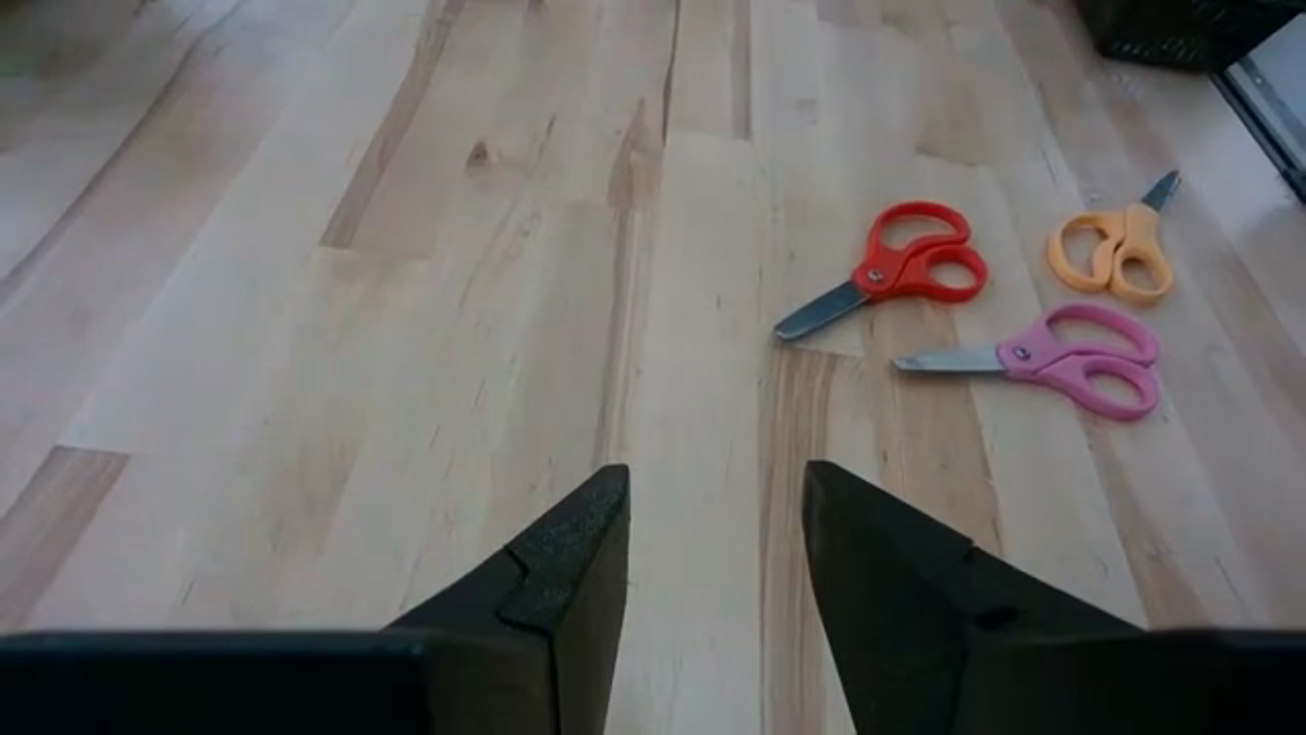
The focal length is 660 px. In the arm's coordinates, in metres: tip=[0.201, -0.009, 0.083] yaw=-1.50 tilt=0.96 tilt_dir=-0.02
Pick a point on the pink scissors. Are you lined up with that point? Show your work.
Pink scissors: at (1045, 360)
Spot straight below the gripper: (650, 632)
Offset right in the image: about 0.158 m
Offset up in the image: about 0.108 m
Image right, in the arm's axes = (cos(yaw), sin(yaw)) = (cos(-1.50), sin(-1.50)) = (0.071, -0.997)
Image up, in the arm's axes = (-sin(yaw), cos(yaw)) = (0.997, 0.071)
Move = offset right * image right + offset up * image up = 0.158 * (0.071, -0.997) + 0.108 * (0.997, 0.071) = (0.119, -0.150) m
Target = tip + move = (0.201, -0.009) + (0.119, -0.150) = (0.320, -0.159) m
Length of the move = sqrt(0.119^2 + (-0.150)^2) = 0.191 m
Lined up (within 0.02 m)? 0.191 >= 0.02, so no
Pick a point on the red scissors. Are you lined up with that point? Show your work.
Red scissors: at (890, 276)
Spot straight below the gripper: (650, 632)
Offset right in the image: about 0.100 m
Offset up in the image: about 0.145 m
Image right, in the arm's axes = (cos(yaw), sin(yaw)) = (cos(-1.50), sin(-1.50)) = (0.071, -0.997)
Image up, in the arm's axes = (-sin(yaw), cos(yaw)) = (0.997, 0.071)
Move = offset right * image right + offset up * image up = 0.100 * (0.071, -0.997) + 0.145 * (0.997, 0.071) = (0.152, -0.089) m
Target = tip + move = (0.201, -0.009) + (0.152, -0.089) = (0.353, -0.098) m
Length of the move = sqrt(0.152^2 + (-0.089)^2) = 0.176 m
Lined up (within 0.02 m)? 0.176 >= 0.02, so no
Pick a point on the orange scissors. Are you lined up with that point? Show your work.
Orange scissors: at (1131, 246)
Spot straight below the gripper: (650, 632)
Offset right in the image: about 0.229 m
Offset up in the image: about 0.182 m
Image right, in the arm's axes = (cos(yaw), sin(yaw)) = (cos(-1.50), sin(-1.50)) = (0.071, -0.997)
Image up, in the arm's axes = (-sin(yaw), cos(yaw)) = (0.997, 0.071)
Move = offset right * image right + offset up * image up = 0.229 * (0.071, -0.997) + 0.182 * (0.997, 0.071) = (0.198, -0.215) m
Target = tip + move = (0.201, -0.009) + (0.198, -0.215) = (0.399, -0.224) m
Length of the move = sqrt(0.198^2 + (-0.215)^2) = 0.292 m
Lined up (within 0.02 m)? 0.292 >= 0.02, so no
